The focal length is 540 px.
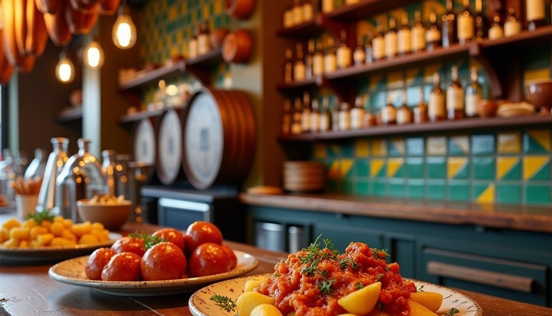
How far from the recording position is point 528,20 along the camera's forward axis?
2.45 m

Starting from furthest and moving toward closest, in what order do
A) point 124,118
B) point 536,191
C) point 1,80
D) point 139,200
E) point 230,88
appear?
point 124,118 > point 230,88 > point 1,80 > point 536,191 > point 139,200

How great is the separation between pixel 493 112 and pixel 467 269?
786mm

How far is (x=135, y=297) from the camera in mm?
989

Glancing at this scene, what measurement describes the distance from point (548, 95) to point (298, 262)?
1.96 meters

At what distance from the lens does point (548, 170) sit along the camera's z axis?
2576 millimetres

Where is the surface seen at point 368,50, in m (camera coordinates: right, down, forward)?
(0.55, -0.64, 3.23)

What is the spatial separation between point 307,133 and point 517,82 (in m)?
1.38

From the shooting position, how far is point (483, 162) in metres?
2.82

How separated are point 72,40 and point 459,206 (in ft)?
19.6

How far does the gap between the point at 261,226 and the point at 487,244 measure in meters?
1.58

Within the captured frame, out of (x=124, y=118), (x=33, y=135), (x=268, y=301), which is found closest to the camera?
(x=268, y=301)

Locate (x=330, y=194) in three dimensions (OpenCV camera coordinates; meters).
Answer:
(0.35, 0.24, 3.49)

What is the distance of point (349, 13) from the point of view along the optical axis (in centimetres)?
332

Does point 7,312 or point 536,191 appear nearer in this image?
point 7,312

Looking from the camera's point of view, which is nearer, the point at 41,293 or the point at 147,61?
the point at 41,293

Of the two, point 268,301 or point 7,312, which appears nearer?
point 268,301

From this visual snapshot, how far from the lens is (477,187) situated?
2.86 meters

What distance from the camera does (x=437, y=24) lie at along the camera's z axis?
3.04m

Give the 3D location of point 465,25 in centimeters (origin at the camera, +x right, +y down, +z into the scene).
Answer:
(93, -64, 267)

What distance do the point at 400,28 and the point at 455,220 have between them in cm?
136

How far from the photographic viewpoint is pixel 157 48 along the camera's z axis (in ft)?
19.0

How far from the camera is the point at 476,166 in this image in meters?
2.86
